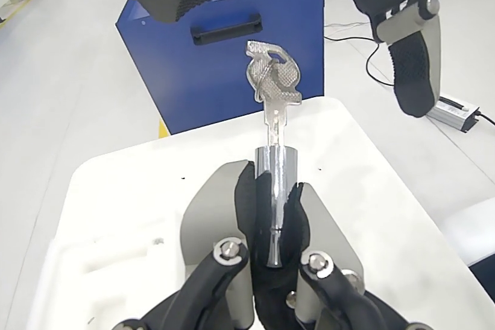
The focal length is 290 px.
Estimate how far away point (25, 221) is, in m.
1.331
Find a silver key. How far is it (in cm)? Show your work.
Location: (274, 72)
Endpoints: (255, 93), (298, 91)
Size in the image = √((298 - 255)² + (93 - 91)²) = 43 px
True size ≈ 2.1 cm
Distance = focal length · true size / size in the image = 290 · 2.1 / 43 = 14.2 cm
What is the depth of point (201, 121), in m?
0.711
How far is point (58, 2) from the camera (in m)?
3.819
